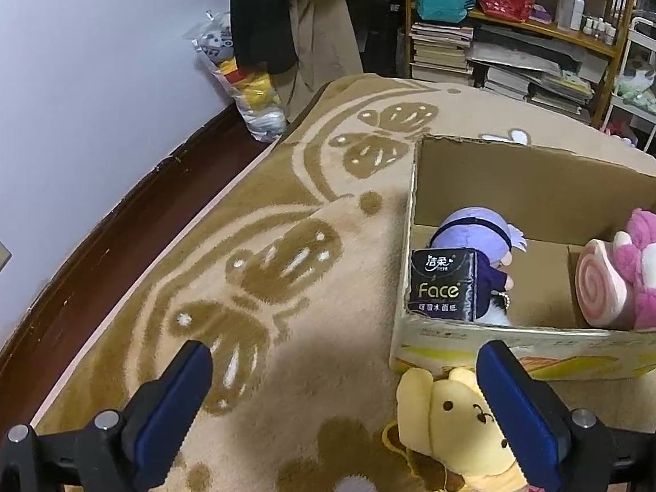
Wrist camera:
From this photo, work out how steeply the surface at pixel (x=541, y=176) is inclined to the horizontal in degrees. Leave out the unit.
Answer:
87
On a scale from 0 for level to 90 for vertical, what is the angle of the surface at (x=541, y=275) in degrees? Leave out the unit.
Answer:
6
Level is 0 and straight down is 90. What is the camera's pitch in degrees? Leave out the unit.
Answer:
50
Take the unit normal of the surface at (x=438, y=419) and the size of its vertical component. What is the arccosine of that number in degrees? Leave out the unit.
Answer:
16
